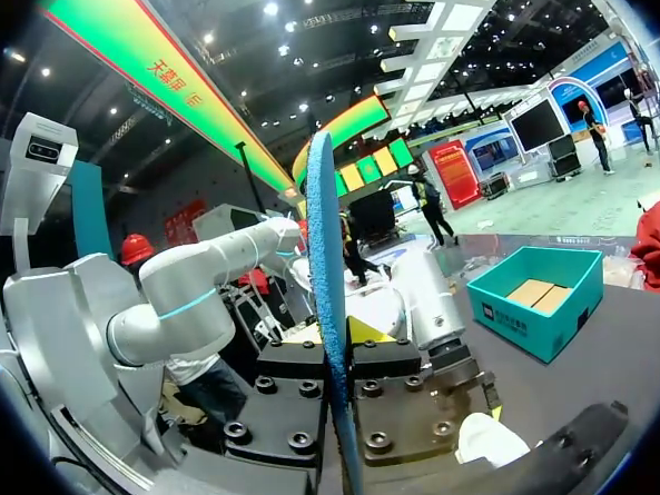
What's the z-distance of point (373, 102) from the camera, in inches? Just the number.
266.0
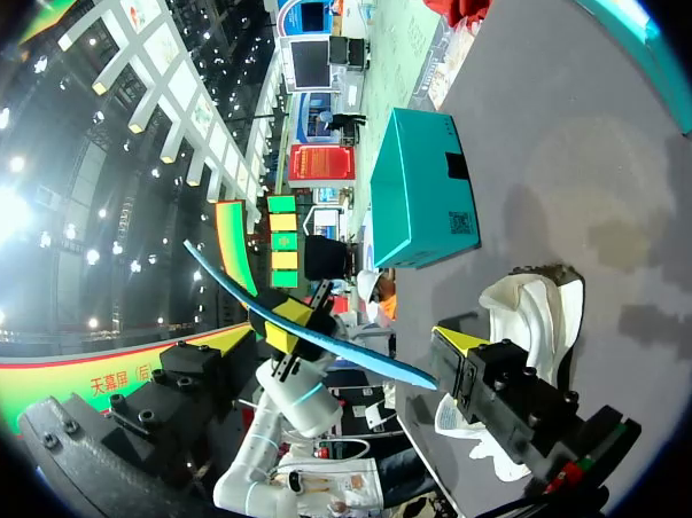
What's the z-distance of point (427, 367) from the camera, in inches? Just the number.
24.6
